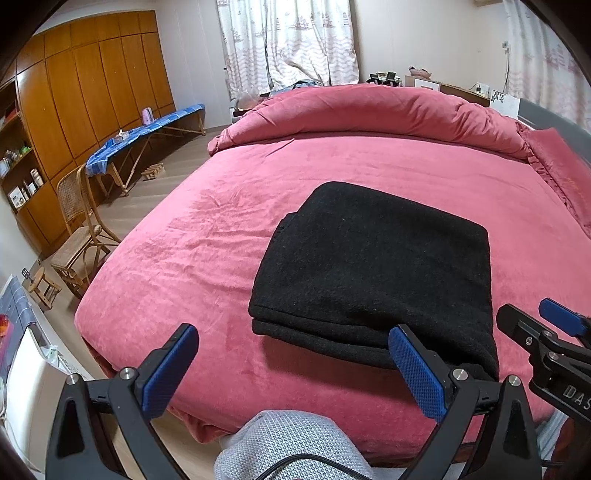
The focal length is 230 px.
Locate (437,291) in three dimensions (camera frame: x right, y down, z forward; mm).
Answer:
(166, 36, 222)

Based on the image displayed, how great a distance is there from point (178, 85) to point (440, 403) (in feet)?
13.332

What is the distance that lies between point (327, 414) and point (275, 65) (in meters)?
2.856

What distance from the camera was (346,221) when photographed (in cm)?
29.7

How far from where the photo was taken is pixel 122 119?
1939 mm

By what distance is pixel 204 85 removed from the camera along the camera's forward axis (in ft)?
7.932

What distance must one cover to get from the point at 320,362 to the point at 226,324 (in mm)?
137

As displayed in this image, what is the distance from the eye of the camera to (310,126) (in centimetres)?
71.9

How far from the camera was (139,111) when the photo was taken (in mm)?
2133

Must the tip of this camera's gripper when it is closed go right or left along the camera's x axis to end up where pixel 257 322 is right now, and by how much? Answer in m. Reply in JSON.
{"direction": "left", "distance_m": 0.039}

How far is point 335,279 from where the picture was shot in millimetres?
247

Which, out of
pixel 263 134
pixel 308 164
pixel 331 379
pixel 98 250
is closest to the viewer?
pixel 331 379

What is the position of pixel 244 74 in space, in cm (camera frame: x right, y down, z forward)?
(-60.9, -232.2, 210.8)

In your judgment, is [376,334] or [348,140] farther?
[348,140]

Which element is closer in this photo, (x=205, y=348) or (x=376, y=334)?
(x=376, y=334)

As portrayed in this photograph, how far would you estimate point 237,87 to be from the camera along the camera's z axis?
2.290m

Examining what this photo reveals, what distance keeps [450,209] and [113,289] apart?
71.7 centimetres

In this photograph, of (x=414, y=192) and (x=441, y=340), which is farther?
(x=414, y=192)

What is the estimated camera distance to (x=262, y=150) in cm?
68.2

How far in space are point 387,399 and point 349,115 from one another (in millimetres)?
825

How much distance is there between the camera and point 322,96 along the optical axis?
654mm

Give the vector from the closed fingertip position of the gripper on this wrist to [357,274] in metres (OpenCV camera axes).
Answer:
(0.072, -0.018, 0.119)

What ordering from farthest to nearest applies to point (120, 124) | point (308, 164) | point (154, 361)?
point (120, 124), point (308, 164), point (154, 361)

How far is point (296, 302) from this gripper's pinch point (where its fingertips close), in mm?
105

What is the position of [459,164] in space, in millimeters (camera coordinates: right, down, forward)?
(522, -300, 526)

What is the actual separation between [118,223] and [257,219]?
6.787 feet

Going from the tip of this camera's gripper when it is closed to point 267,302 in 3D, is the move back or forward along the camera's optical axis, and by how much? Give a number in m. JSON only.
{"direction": "forward", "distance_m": 0.108}
